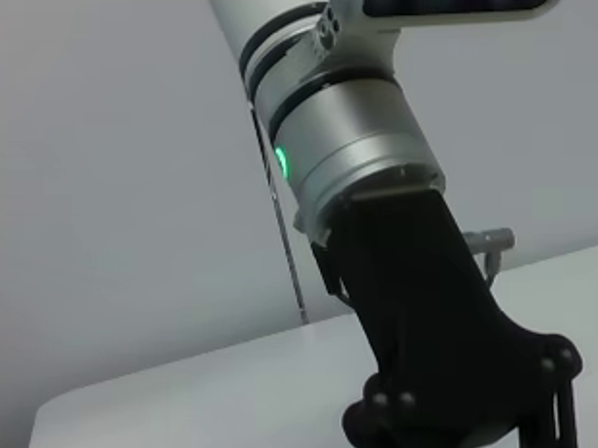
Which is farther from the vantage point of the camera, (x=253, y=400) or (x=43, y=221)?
(x=43, y=221)

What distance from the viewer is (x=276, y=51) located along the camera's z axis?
0.478 metres

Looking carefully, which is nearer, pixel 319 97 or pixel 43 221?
pixel 319 97

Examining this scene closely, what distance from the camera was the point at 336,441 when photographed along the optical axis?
635mm

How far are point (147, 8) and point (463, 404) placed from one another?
50.0cm

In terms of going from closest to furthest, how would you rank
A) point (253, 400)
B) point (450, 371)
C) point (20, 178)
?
point (450, 371), point (253, 400), point (20, 178)

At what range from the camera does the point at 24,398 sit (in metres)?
0.861

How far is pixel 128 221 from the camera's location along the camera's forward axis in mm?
850

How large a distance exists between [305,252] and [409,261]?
45.0cm

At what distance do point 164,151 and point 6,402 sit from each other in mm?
212

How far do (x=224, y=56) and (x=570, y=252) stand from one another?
0.305m

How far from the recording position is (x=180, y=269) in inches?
33.93

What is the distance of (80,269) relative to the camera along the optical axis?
0.851 metres

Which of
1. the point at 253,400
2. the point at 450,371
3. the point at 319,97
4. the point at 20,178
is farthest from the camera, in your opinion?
the point at 20,178

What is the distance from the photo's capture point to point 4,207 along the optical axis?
83.4cm

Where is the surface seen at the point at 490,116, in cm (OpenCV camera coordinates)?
(14.4, -8.1, 86.7)

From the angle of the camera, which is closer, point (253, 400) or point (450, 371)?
point (450, 371)

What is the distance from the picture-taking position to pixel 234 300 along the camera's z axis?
87.2 cm

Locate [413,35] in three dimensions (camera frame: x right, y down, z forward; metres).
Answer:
(0.083, -0.137, 0.845)

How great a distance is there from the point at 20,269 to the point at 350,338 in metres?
0.238

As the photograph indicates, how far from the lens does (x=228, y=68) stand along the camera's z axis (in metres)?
0.835

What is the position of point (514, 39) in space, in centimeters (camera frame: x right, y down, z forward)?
(15.9, -13.7, 85.7)

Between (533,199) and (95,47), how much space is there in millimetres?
341
